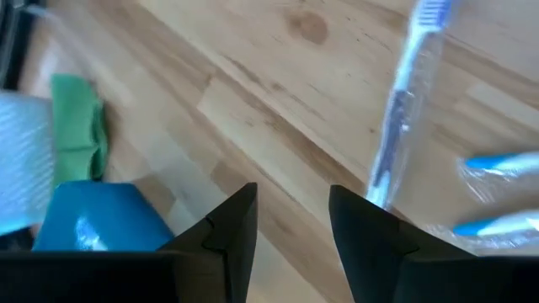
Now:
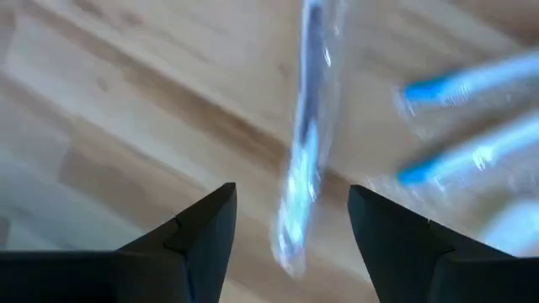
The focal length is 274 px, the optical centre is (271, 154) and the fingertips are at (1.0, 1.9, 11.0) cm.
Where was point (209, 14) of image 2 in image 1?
[326, 90]
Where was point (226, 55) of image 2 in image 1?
[333, 116]
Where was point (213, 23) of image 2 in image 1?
[328, 95]
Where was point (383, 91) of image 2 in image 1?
[448, 158]
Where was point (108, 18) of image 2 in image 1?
[262, 85]
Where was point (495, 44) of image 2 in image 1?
out of view
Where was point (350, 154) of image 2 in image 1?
[416, 204]
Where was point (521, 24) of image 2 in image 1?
out of view
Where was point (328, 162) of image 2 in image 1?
[394, 204]
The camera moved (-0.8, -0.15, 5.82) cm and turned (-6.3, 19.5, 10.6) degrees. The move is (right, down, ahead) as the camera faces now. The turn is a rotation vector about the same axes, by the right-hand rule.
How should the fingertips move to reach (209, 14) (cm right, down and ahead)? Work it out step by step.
Match in image 1: (326, 90)
Lens distortion: small
Corrected for the turn = (326, 90) rotated by (6.3, -19.5, -10.6) degrees = (216, 57)
Parallax in y = 57 - 14 = 43 px
Pixels from centre = 57 - 154 = -97 px
Depth = (focal length * move down - pixels from centre * move ahead) / parallax = (274 * (-0.15) - (-97) * 5.82) / 43 = (-41.1 - (-564.54)) / 43 = 523.44 / 43 = 12.2 cm
Right of the camera = (x - centre x) * depth / focal length = (209 - 271) * 12.2 / 274 = -2.8 cm
Down from the camera = (y - centre y) * depth / focal length = (14 - 154) * 12.2 / 274 = -6.2 cm
Offset = (right, down, depth) - fingertips = (-2.8, -6.2, 12.2) - (1.0, 1.9, 11.0) = (-3.8, -8.1, 1.2) cm
Between the fingers? no
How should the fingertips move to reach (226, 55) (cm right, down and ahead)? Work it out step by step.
Match in image 1: (333, 116)
Lens distortion: small
Corrected for the turn = (333, 116) rotated by (6.3, -19.5, -10.6) degrees = (228, 83)
Parallax in y = 83 - 55 = 28 px
Pixels from centre = 83 - 154 = -71 px
Depth = (focal length * move down - pixels from centre * move ahead) / parallax = (274 * (-0.15) - (-71) * 5.82) / 28 = (-41.1 - (-413.22)) / 28 = 372.12 / 28 = 13.3 cm
Right of the camera = (x - centre x) * depth / focal length = (226 - 271) * 13.3 / 274 = -2.2 cm
Down from the camera = (y - centre y) * depth / focal length = (55 - 154) * 13.3 / 274 = -4.8 cm
Offset = (right, down, depth) - fingertips = (-2.2, -4.8, 13.3) - (1.0, 1.9, 11.0) = (-3.2, -6.7, 2.3) cm
Between the fingers? no
